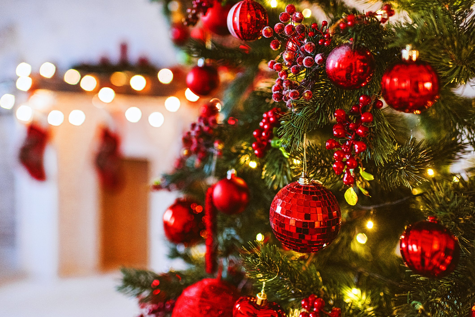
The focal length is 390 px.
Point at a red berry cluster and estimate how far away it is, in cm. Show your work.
Pixel: (296, 54)
Edges: (291, 107), (300, 12)
Size in pixels = √((300 − 291)² + (107 − 12)²) = 95 px
Real size ≈ 11.0 cm
Depth = focal length × real size / size in pixels = 390 × 11.0 / 95 = 45.2 cm
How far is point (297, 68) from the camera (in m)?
0.44
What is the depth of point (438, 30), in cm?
39.7
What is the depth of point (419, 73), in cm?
41.0
